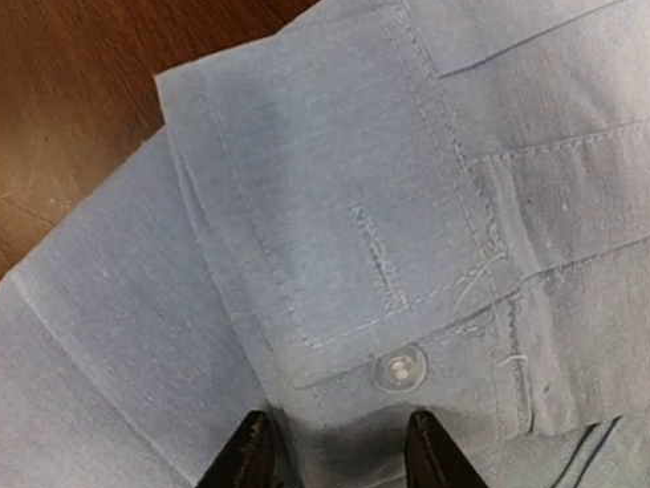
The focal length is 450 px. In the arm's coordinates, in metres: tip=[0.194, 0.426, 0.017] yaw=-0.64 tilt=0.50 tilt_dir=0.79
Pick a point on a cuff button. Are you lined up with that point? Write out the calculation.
Cuff button: at (398, 369)
Spot straight below the gripper: (340, 435)
Error right in the image ≈ 0.013 m
Error up in the image ≈ 0.016 m
Image right, in the arm's axes = (cos(yaw), sin(yaw)) = (cos(-0.64), sin(-0.64)) = (0.802, -0.597)
Image up, in the arm's axes = (-sin(yaw), cos(yaw)) = (0.597, 0.802)
Move = error right × image right + error up × image up = 0.013 × (0.802, -0.597) + 0.016 × (0.597, 0.802) = (0.020, 0.005) m
Goal = tip + move = (0.194, 0.426) + (0.020, 0.005) = (0.214, 0.431) m
Distance to move = √(0.020² + 0.005²) = 0.021 m
Lined up (within 0.02 m)? 0.021 ≥ 0.02, so no
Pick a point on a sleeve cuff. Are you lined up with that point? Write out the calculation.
Sleeve cuff: at (340, 238)
Spot straight below the gripper: (340, 435)
Error right in the image ≈ 0.001 m
Error up in the image ≈ 0.046 m
Image right, in the arm's axes = (cos(yaw), sin(yaw)) = (cos(-0.64), sin(-0.64)) = (0.802, -0.597)
Image up, in the arm's axes = (-sin(yaw), cos(yaw)) = (0.597, 0.802)
Move = error right × image right + error up × image up = 0.001 × (0.802, -0.597) + 0.046 × (0.597, 0.802) = (0.028, 0.036) m
Goal = tip + move = (0.194, 0.426) + (0.028, 0.036) = (0.222, 0.462) m
Distance to move = √(0.028² + 0.036²) = 0.046 m
Lined up (within 0.02 m)? 0.046 ≥ 0.02, so no
